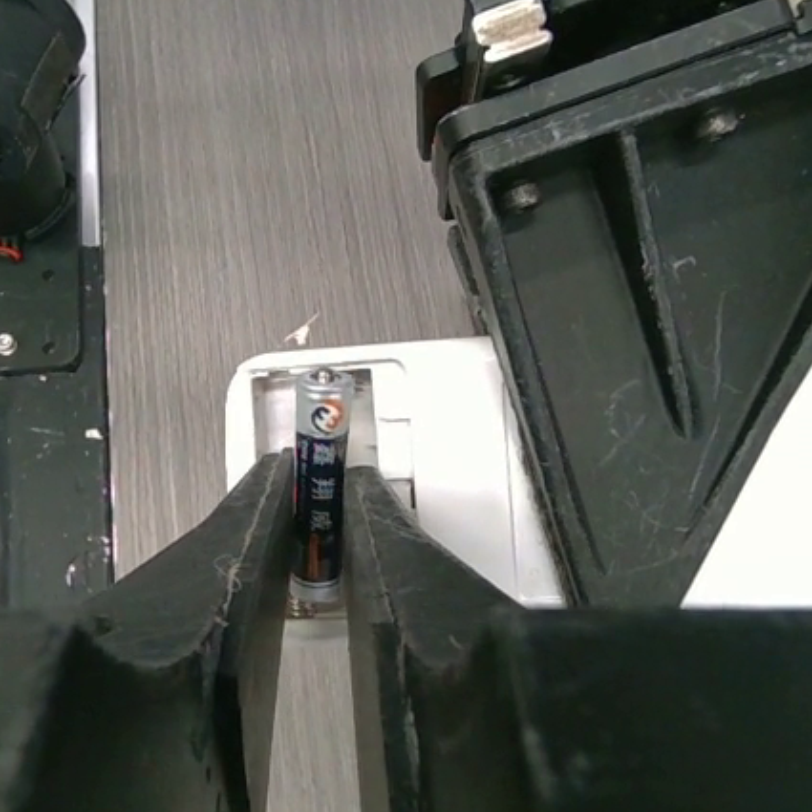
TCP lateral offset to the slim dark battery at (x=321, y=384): Right: 2 mm
